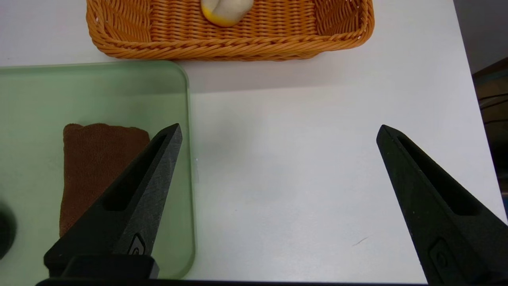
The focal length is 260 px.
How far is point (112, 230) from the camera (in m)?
0.066
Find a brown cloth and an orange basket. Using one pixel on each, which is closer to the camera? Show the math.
Brown cloth: pixel (103, 146), depth ≈ 25.6 cm
Orange basket: pixel (141, 29), depth ≈ 31.8 cm
Depths: 25.6 < 31.8
Closer to the camera: brown cloth
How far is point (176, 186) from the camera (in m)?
0.313
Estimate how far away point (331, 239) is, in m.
0.315
